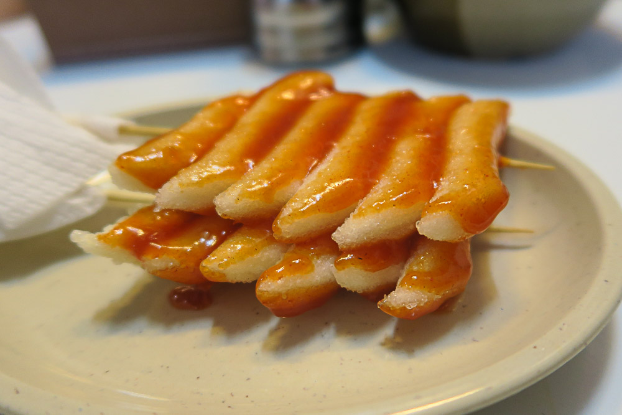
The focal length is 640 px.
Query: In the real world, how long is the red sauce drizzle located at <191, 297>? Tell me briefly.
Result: It's 1.1 cm long.
